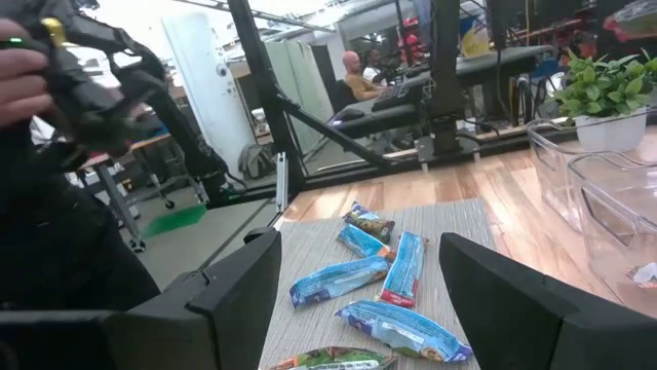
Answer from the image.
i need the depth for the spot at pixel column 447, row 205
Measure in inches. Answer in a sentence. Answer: The camera is 21.2 inches from the spot at pixel column 447, row 205.
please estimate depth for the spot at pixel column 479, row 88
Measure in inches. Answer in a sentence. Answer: I'd estimate 44.1 inches.
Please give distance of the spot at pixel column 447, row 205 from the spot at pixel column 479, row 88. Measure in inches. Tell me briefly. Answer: roughly 29.6 inches
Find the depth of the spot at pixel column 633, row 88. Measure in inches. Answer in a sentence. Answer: I'd say 18.0 inches.
